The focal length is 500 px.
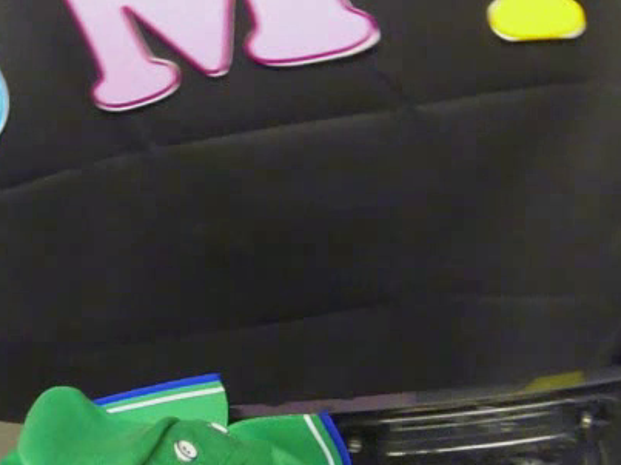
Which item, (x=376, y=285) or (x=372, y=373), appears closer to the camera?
(x=376, y=285)

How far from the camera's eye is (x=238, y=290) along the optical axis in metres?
0.784

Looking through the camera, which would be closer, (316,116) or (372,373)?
(316,116)

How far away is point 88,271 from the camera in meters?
0.726

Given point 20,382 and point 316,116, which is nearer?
point 316,116

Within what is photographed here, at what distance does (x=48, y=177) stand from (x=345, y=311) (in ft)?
1.757

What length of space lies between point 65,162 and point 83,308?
0.308m

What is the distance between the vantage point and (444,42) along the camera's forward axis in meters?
0.602

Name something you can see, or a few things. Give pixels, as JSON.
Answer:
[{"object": "green garment", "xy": [205, 464]}]

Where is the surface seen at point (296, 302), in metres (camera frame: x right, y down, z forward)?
(-0.020, 0.130, 0.815)

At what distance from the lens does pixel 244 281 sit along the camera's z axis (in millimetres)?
775

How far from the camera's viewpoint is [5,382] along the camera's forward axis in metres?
0.855

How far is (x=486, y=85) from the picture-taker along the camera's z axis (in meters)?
0.642

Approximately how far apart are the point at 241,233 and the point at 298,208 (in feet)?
0.311

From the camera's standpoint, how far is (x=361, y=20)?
22.64 inches

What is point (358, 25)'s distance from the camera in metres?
0.577

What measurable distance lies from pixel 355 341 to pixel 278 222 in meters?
0.314

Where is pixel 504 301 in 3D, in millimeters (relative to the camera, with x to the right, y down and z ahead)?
(381, 130, 874)
